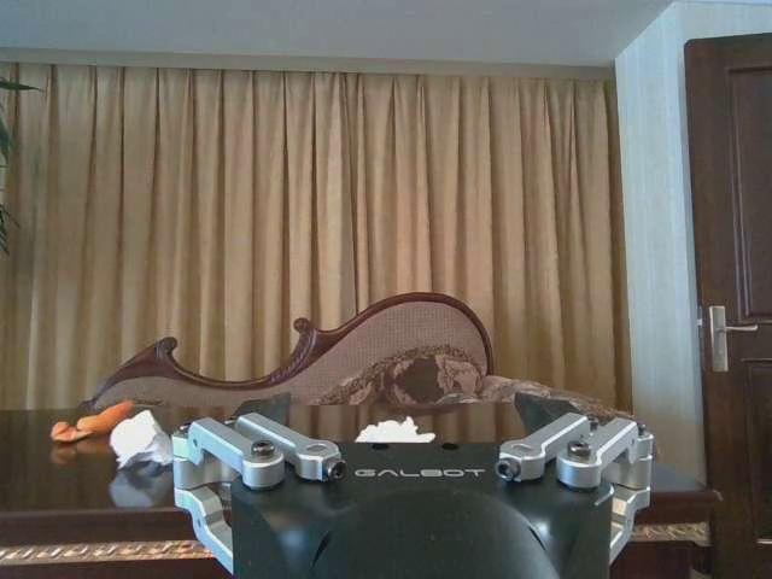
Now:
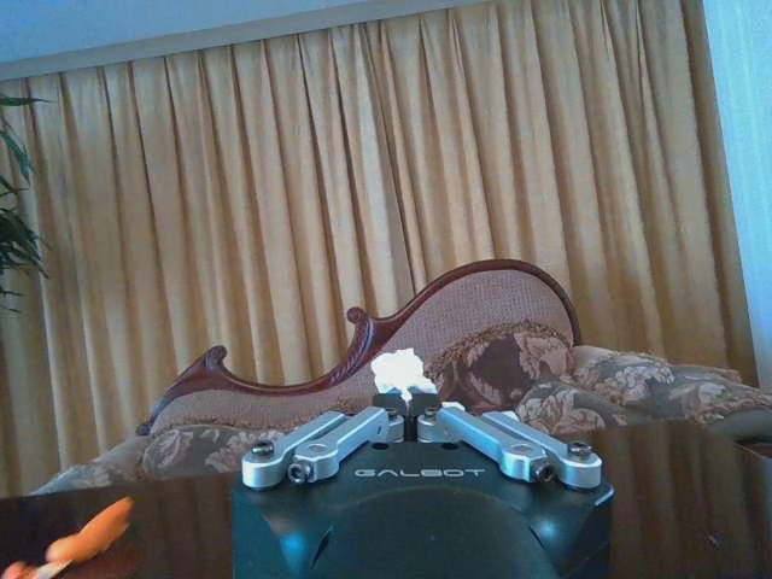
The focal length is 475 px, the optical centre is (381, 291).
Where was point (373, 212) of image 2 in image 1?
[329, 238]
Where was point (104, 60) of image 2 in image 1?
[98, 62]
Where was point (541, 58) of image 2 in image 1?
[491, 129]
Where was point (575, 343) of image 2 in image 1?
[489, 372]
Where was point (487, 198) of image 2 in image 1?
[432, 240]
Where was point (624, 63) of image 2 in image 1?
[558, 145]
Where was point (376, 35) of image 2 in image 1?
[354, 85]
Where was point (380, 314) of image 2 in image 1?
[323, 327]
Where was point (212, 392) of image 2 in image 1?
[159, 379]
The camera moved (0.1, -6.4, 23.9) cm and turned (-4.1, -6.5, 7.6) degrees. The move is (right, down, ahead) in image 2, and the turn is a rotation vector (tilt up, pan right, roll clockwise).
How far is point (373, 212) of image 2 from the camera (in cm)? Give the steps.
Same point in image 1: (329, 238)
Lens distortion: small
Without the rotation = (329, 238) rotated by (4.1, 6.5, -7.6) degrees = (374, 208)
Shift in y = 208 - 212 = -4 px, too small to triangulate
Depth by eye ≈ 227.4 cm
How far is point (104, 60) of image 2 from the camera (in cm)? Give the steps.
Same point in image 1: (98, 62)
Lens distortion: small
Without the rotation = (98, 62) rotated by (4.1, 6.5, -7.6) degrees = (130, 70)
Shift in x = 130 - 104 = 26 px
Pixels from centre = 130 - 381 = -251 px
Depth = (focal length * move right - pixels from centre * move ahead) / shift = (475 * 0.1 - (-251) * 23.9) / 26 = (47.5 - (-5998.9)) / 26 = 6046.4 / 26 = 232.6 cm
